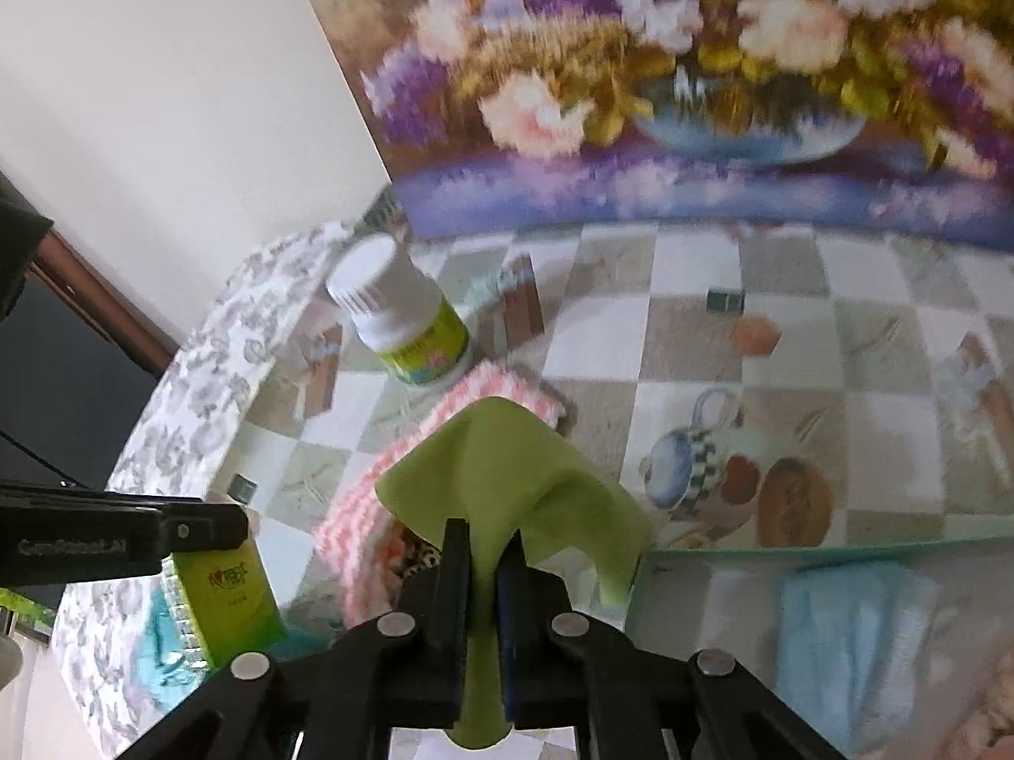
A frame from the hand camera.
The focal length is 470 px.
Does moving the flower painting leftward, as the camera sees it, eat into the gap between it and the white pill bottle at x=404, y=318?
yes
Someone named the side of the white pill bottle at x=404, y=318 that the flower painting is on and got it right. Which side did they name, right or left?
right
